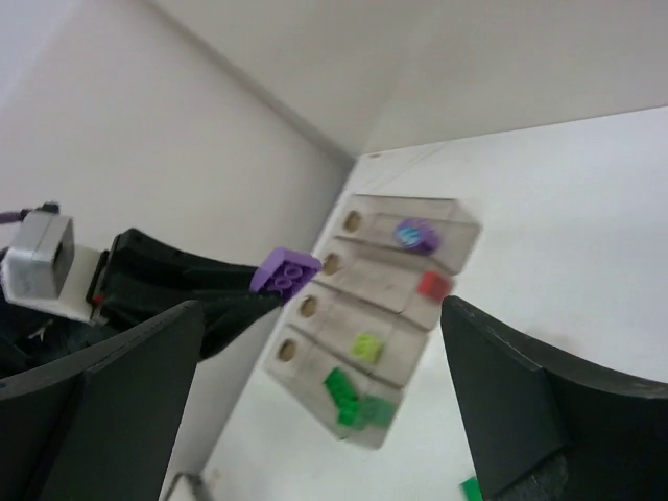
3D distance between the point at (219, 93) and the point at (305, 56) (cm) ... 24.1
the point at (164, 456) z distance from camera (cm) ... 11.5
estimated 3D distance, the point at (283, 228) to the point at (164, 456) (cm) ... 79.3
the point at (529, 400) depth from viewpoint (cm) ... 8.1
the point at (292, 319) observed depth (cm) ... 66.5
